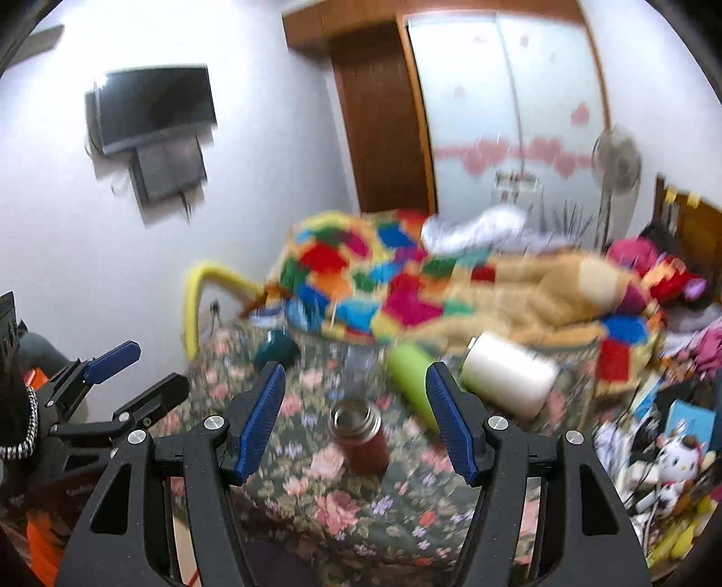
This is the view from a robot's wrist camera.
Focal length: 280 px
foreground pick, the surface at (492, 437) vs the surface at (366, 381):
The surface at (492, 437).
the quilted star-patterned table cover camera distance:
Can't see any quilted star-patterned table cover.
